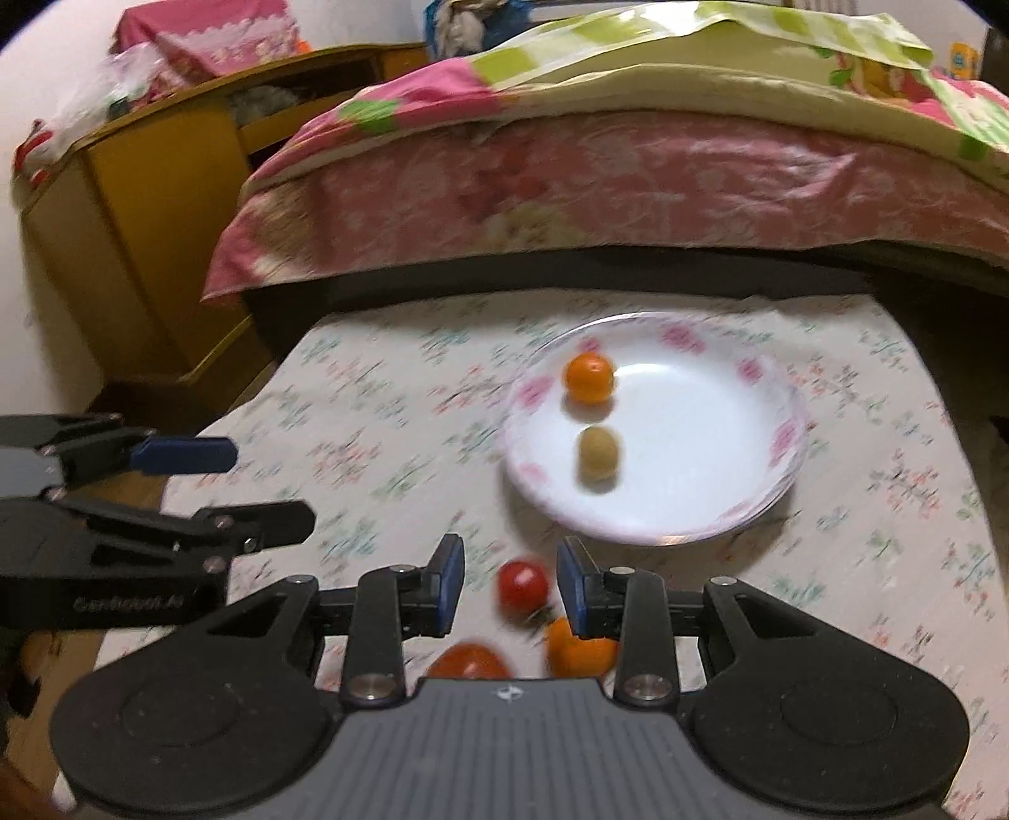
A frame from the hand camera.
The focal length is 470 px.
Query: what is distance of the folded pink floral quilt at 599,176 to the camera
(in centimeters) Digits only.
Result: 33.0
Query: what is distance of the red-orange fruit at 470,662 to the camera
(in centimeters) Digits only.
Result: 17.5
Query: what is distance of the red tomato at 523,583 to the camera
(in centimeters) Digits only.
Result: 21.1
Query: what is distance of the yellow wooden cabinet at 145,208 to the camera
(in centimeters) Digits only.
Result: 56.0
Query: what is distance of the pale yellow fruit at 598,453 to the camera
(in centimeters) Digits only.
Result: 24.9
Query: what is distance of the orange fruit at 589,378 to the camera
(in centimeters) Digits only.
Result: 28.5
